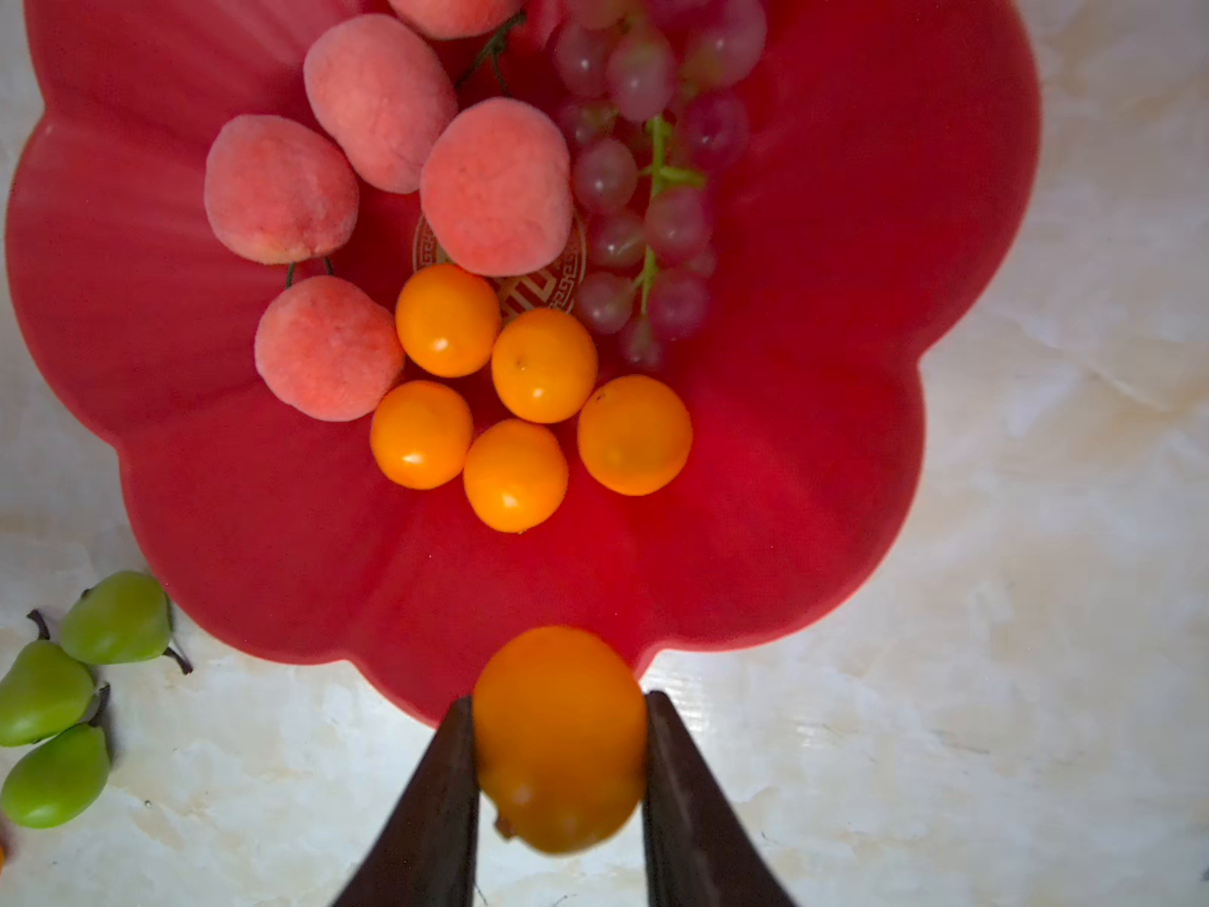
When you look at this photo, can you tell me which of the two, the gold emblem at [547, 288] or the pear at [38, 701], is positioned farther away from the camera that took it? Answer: The pear.
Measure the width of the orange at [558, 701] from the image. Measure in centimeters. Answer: 2.7 cm.
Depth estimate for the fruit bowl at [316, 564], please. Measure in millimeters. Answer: 160 mm.
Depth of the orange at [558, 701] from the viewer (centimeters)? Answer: 8.1 cm.
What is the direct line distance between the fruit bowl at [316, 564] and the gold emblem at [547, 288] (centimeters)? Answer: 11.1 cm.
